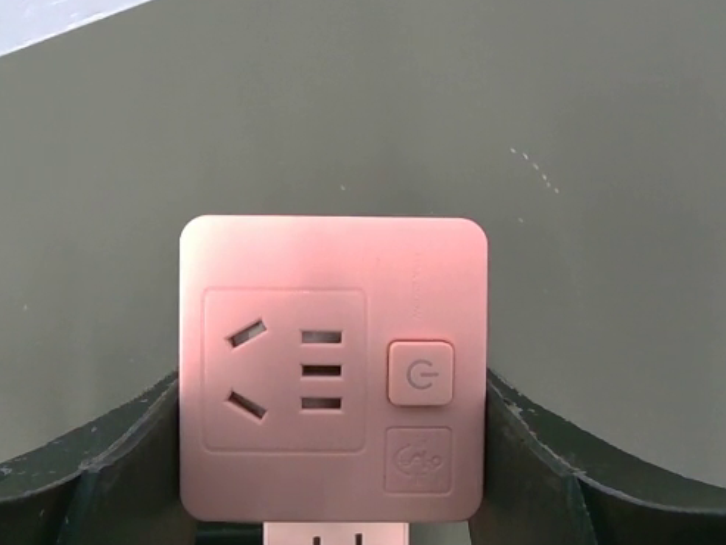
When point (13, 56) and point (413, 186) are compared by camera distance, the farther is point (13, 56).
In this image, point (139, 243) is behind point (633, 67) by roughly 3.8 cm.
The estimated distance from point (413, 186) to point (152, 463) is 18.9 cm.
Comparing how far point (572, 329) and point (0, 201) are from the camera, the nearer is point (572, 329).
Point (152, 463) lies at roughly 9.2 cm from the camera.
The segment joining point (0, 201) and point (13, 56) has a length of 9.7 cm.
